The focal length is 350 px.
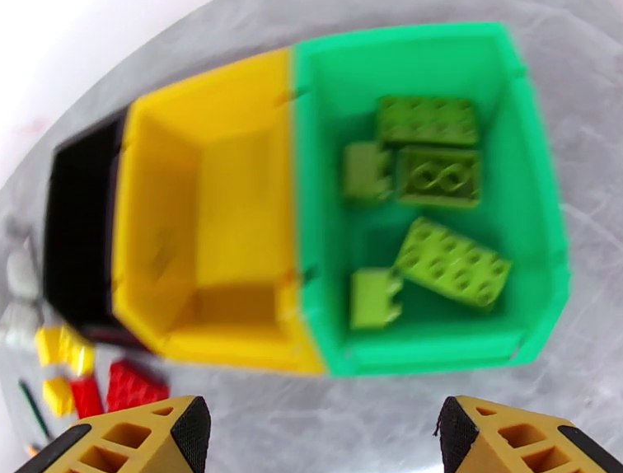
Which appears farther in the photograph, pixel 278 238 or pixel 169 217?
pixel 169 217

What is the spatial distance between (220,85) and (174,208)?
0.095 meters

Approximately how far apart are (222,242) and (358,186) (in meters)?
0.114

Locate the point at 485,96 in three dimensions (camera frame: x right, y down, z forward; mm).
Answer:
(105, -86, 179)

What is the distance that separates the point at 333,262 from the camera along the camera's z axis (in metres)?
0.169

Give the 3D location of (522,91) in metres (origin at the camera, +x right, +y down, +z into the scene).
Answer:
(0.098, -0.069, 0.129)

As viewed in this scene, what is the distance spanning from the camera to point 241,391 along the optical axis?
23.9 centimetres

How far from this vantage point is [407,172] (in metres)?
0.196

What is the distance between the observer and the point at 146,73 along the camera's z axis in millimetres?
319

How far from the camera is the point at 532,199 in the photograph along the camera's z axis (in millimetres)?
134

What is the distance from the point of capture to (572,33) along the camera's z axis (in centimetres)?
18.4

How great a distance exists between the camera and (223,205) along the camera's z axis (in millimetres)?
257

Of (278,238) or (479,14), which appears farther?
(479,14)

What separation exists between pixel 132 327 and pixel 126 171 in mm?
100

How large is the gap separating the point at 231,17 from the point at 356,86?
0.193 m

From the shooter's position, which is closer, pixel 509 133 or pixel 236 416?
pixel 509 133

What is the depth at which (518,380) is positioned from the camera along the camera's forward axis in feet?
0.587
